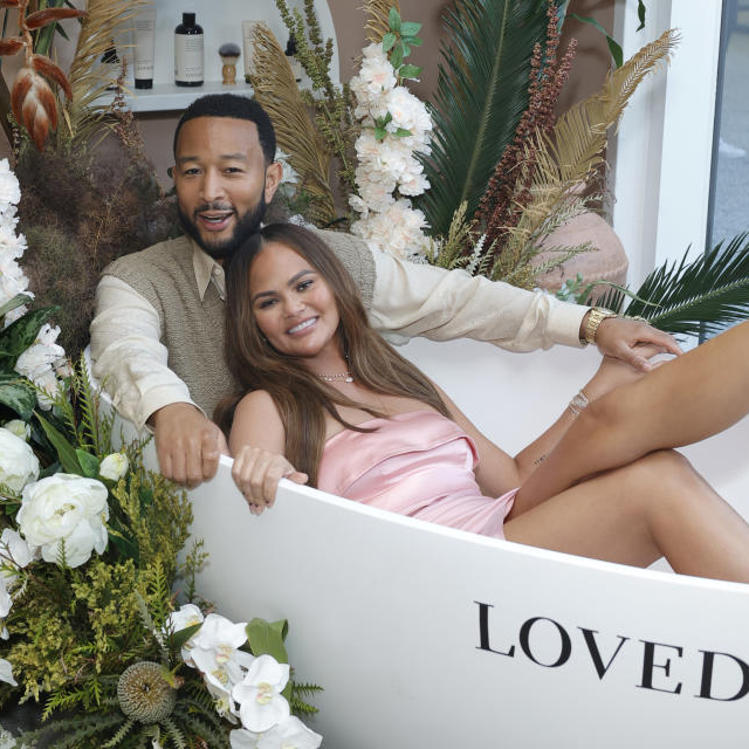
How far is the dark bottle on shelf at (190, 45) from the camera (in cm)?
353.7
